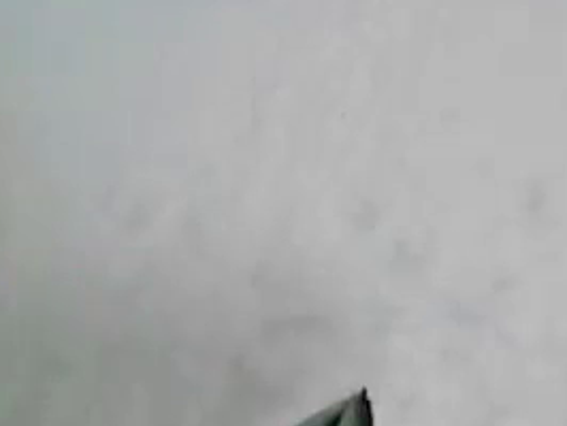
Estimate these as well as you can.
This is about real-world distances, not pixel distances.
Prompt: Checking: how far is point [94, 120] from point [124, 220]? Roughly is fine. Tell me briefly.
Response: That's roughly 24 mm.

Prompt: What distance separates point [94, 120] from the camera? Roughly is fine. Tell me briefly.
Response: 212 mm.

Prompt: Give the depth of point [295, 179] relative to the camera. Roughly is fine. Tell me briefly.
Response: Somewhere near 204 mm.

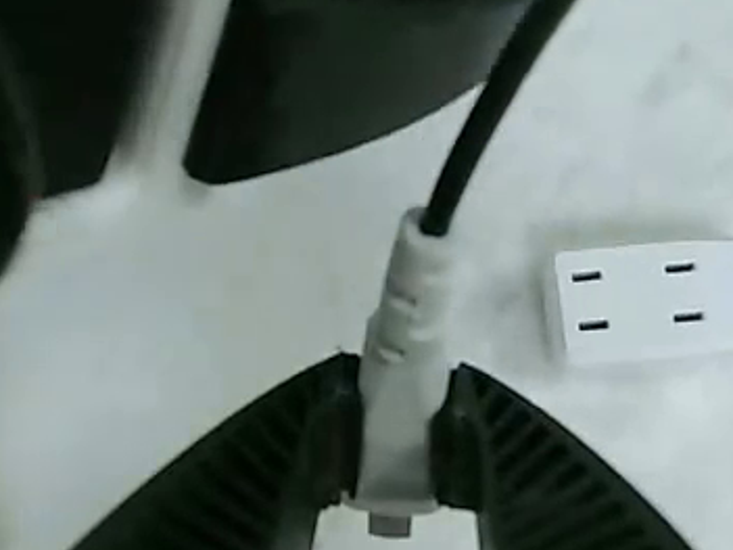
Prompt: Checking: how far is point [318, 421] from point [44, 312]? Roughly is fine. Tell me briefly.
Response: That's roughly 170 mm.

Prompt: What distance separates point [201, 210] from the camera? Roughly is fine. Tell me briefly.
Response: 271 mm.

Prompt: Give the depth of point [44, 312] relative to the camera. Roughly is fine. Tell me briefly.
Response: Somewhere near 268 mm.

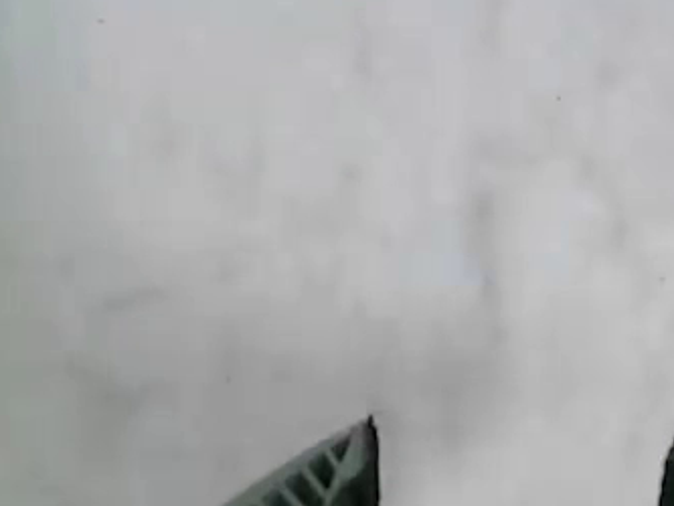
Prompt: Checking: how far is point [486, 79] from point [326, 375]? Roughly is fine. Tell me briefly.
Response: That's roughly 54 mm.

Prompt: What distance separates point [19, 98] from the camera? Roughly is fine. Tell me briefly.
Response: 159 mm.

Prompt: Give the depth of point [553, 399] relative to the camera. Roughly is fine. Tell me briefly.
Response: Somewhere near 143 mm.

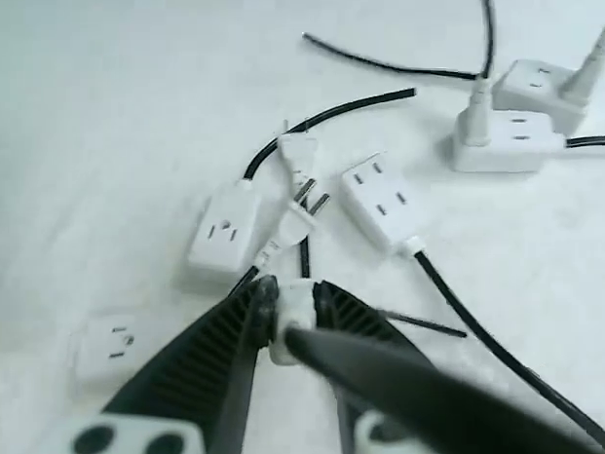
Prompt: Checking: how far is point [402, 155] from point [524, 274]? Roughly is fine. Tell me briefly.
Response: That's roughly 93 mm.

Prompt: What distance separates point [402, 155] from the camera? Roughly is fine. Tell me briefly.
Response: 263 mm.

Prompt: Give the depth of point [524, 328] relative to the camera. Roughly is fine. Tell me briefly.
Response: Somewhere near 208 mm.

